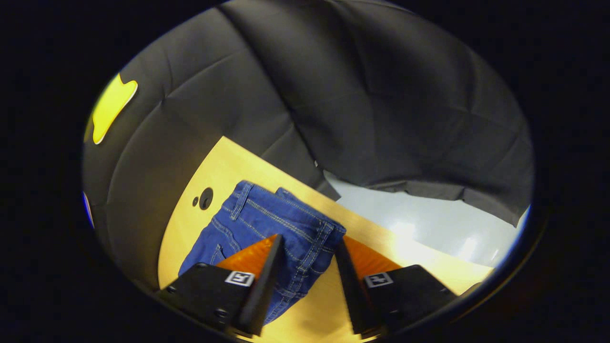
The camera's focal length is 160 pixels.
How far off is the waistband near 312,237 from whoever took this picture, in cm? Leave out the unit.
12.1
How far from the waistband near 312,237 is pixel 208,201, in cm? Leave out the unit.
19.9
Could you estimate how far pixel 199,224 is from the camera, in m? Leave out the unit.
0.206
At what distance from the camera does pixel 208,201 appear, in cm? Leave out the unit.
22.1
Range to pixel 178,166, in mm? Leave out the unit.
260
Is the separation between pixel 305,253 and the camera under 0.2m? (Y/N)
Y
